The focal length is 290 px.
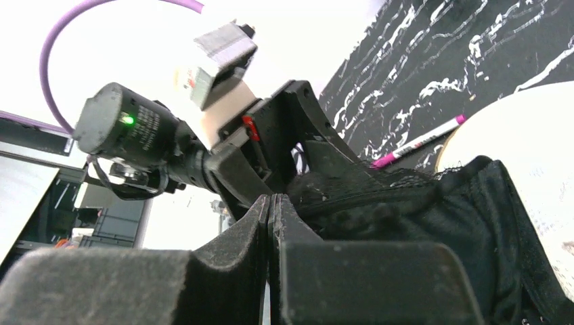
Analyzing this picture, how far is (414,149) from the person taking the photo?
38.6 centimetres

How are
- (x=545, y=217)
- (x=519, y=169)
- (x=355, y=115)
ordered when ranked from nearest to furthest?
(x=545, y=217), (x=519, y=169), (x=355, y=115)

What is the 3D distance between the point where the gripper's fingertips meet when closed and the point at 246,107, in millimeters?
91

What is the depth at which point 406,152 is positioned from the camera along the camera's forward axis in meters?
0.393

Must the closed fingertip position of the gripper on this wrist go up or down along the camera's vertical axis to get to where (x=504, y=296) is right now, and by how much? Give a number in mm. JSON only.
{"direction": "down", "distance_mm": 82}

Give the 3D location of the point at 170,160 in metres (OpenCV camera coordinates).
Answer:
(-0.098, -0.004, 0.246)

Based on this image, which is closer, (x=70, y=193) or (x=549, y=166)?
(x=549, y=166)

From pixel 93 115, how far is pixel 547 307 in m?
0.361

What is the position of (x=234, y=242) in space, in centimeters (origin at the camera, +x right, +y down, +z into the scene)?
(-1.5, 2.2, 8.3)

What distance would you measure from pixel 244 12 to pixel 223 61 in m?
0.480

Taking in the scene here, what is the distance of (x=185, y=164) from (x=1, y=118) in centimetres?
68.4

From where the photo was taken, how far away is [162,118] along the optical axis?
22.5 centimetres

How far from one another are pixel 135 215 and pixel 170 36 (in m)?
1.992

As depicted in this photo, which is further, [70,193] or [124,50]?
[70,193]

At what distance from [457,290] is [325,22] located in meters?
0.656

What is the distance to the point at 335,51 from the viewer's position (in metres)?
0.650

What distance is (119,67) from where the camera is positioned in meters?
0.622

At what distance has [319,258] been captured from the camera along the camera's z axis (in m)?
0.033

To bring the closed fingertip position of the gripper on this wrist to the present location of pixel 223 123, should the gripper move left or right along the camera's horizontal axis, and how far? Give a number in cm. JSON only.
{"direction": "left", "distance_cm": 3.5}

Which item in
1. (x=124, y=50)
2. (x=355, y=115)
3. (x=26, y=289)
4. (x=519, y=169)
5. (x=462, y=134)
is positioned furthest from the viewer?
(x=124, y=50)

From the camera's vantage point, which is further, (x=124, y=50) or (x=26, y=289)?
(x=124, y=50)

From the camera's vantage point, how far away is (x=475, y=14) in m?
0.364

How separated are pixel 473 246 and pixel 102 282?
251 mm

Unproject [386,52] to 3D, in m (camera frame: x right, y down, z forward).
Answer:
(0.169, -0.193, 0.500)

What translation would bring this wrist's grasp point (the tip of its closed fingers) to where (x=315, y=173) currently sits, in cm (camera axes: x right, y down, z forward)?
(3.2, -1.0, 10.3)

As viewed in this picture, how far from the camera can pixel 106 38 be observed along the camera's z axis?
577 millimetres

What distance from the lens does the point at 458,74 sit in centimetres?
36.1
